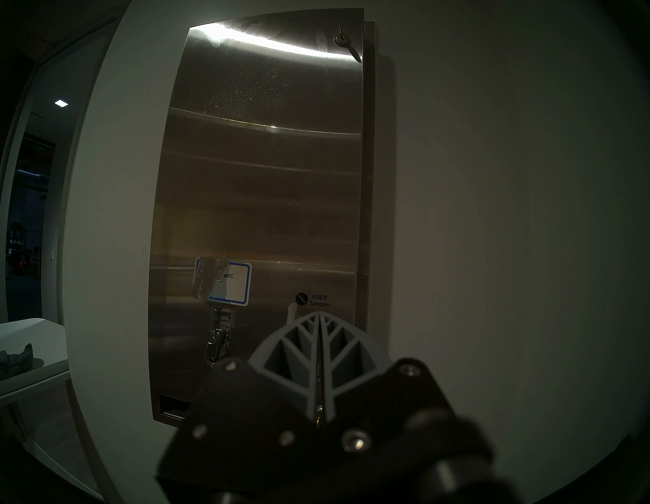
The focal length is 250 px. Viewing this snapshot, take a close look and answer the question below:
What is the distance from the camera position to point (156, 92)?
0.42m

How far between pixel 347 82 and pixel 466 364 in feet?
1.46

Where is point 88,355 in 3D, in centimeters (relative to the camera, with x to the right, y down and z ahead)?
(-48.0, 21.2, 41.8)

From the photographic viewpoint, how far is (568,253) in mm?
346

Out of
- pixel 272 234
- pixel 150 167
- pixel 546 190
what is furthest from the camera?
pixel 150 167

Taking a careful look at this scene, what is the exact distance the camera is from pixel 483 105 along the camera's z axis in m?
0.37

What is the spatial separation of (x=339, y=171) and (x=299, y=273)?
14.2 cm

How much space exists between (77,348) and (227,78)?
60.1 cm

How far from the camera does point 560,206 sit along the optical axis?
0.35 meters

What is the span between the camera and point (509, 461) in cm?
34.1

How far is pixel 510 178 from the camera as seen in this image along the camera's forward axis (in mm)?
361

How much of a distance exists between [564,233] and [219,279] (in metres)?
0.53

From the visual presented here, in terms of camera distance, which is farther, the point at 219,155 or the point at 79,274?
the point at 79,274

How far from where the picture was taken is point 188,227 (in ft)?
1.12

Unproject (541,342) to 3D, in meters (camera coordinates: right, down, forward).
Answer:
(0.343, 0.144, 0.347)

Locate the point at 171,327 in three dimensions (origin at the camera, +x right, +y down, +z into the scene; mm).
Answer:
(-221, 109, 342)

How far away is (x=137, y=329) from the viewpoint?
406 millimetres

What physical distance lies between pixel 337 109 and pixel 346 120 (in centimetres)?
2.0

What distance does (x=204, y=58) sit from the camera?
350mm

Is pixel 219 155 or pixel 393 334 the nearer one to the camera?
pixel 219 155

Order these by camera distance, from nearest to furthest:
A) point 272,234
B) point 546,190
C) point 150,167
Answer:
point 272,234
point 546,190
point 150,167

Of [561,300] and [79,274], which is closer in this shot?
[561,300]

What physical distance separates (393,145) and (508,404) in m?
0.45
